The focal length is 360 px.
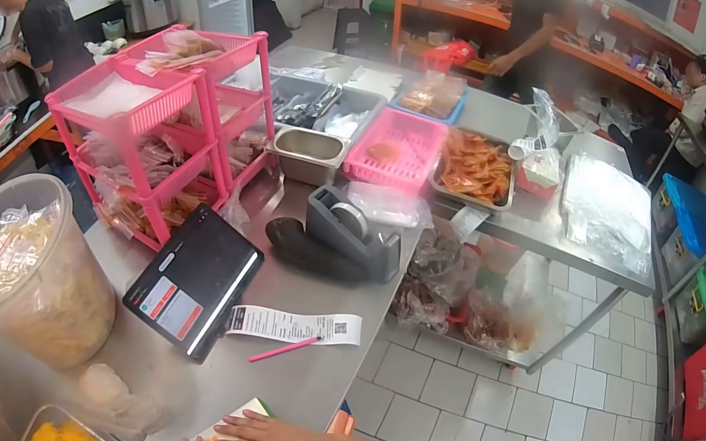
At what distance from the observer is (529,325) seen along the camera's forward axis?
4.108 ft

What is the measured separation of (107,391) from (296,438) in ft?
1.057

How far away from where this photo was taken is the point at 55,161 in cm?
135.4

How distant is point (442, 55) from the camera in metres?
2.102

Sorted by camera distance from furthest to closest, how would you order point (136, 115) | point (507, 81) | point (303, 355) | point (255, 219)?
point (507, 81) > point (255, 219) > point (303, 355) > point (136, 115)

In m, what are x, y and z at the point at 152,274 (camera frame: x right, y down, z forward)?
(-0.333, 0.092, 0.533)

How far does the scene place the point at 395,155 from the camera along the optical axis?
0.923 m

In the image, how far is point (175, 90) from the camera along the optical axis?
0.477 m

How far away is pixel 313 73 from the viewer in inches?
43.00

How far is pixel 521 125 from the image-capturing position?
3.362 feet

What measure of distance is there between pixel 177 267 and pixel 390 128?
0.676 meters

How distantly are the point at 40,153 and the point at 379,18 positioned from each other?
8.711 feet

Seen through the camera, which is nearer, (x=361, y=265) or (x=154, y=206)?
(x=154, y=206)

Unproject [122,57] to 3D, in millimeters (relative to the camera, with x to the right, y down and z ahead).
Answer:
(-463, -333, 571)

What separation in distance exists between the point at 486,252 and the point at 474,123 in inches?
22.81

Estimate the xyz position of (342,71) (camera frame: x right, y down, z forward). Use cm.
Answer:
(-3.2, -53.1, 121.5)

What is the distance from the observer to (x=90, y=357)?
496 mm

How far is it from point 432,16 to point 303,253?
8.816 feet

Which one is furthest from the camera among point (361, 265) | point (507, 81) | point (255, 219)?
point (507, 81)

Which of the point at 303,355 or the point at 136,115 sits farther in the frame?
the point at 303,355

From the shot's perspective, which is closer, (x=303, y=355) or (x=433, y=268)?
(x=303, y=355)

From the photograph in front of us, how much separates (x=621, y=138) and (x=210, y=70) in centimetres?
264.0

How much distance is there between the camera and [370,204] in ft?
2.537
